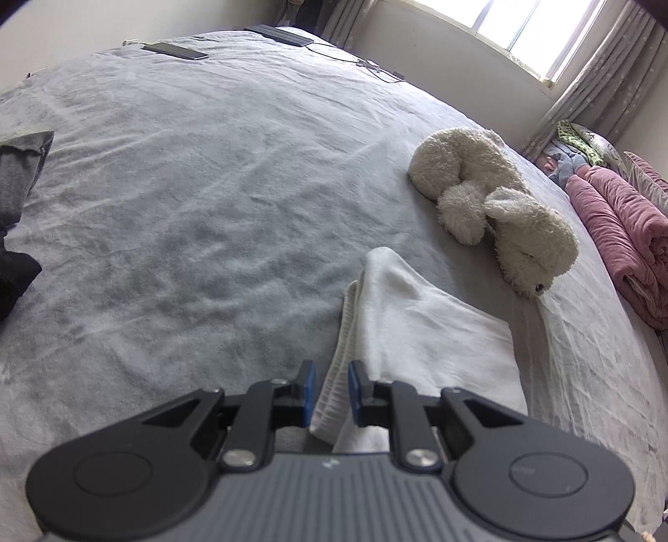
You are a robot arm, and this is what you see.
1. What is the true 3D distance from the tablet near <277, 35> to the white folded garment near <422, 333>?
roughly 1.242 m
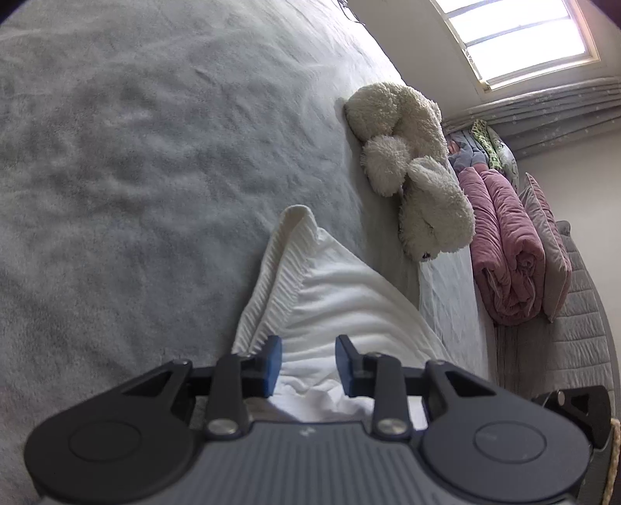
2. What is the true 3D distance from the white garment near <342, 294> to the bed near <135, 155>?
roughly 0.162 m
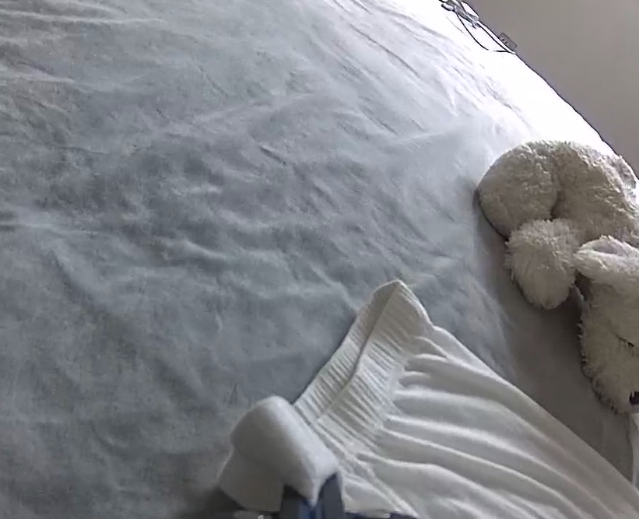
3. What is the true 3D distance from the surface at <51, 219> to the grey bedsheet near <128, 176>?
roughly 0.056 m
